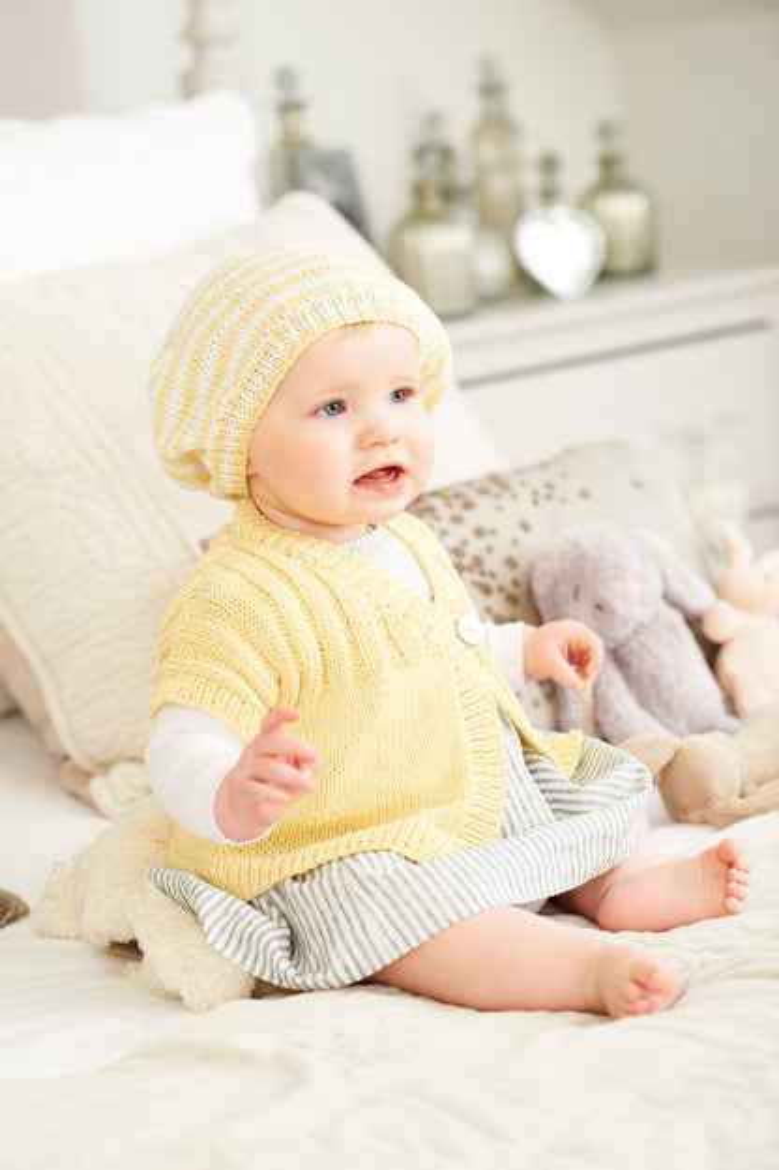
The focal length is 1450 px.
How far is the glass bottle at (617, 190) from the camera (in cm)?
256.1
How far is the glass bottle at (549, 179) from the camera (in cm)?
252.7
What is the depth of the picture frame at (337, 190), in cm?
240.0
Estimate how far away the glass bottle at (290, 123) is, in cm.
237.3
